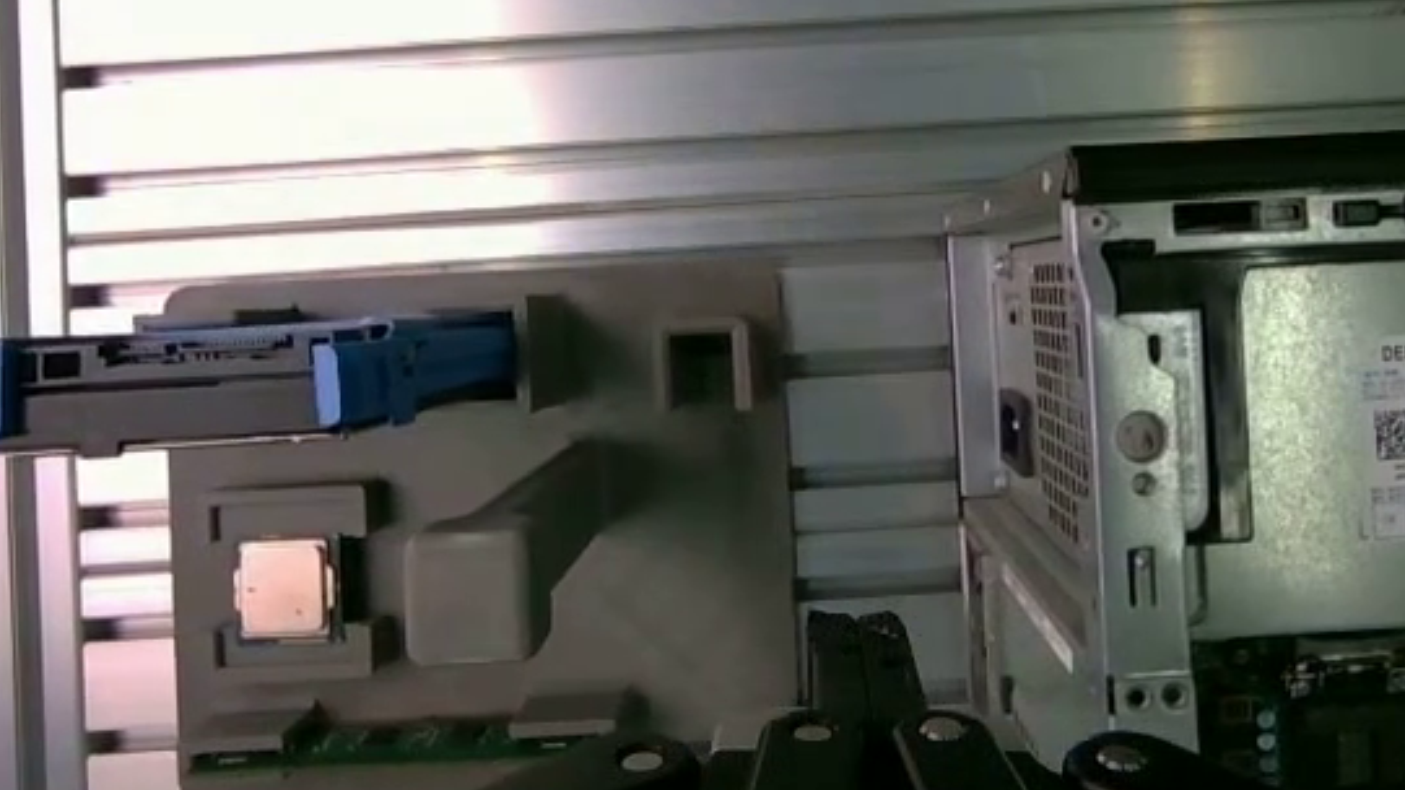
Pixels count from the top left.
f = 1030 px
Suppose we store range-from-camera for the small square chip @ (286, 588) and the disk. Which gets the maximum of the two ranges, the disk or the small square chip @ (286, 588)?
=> the small square chip
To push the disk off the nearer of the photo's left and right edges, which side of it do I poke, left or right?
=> right
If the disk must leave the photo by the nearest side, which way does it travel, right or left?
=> left
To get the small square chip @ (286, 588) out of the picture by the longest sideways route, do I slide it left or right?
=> right
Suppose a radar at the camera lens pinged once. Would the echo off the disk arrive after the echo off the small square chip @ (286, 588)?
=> no
